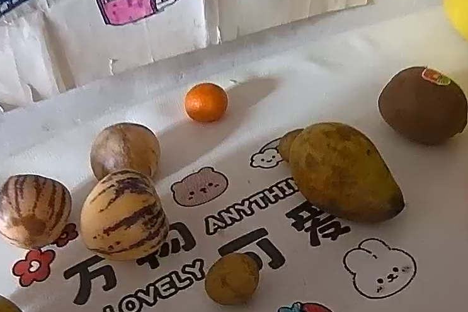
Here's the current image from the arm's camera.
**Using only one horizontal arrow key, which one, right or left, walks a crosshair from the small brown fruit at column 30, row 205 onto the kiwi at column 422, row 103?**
right

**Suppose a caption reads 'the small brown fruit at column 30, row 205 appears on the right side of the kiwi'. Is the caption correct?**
no

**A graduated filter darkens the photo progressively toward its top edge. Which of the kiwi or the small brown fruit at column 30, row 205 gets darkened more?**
the kiwi

